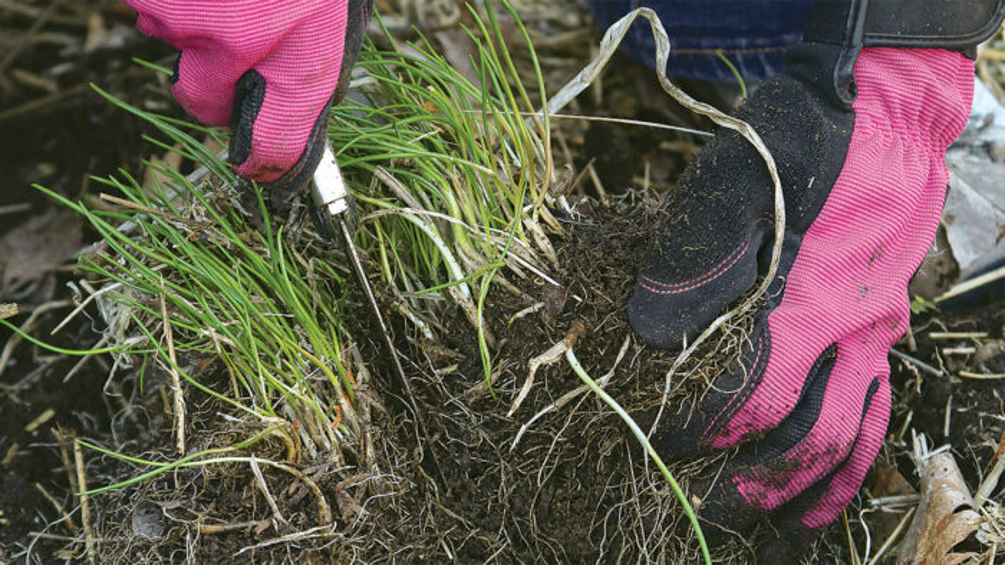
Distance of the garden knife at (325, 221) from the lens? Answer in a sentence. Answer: The estimated depth of the garden knife at (325, 221) from the camera is 17.1 in.
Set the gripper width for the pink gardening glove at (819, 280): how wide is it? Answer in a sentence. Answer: The width across the pink gardening glove at (819, 280) works out to 3.5 in.
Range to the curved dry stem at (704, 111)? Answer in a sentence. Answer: The curved dry stem at (704, 111) appears at a camera distance of 16.9 in.
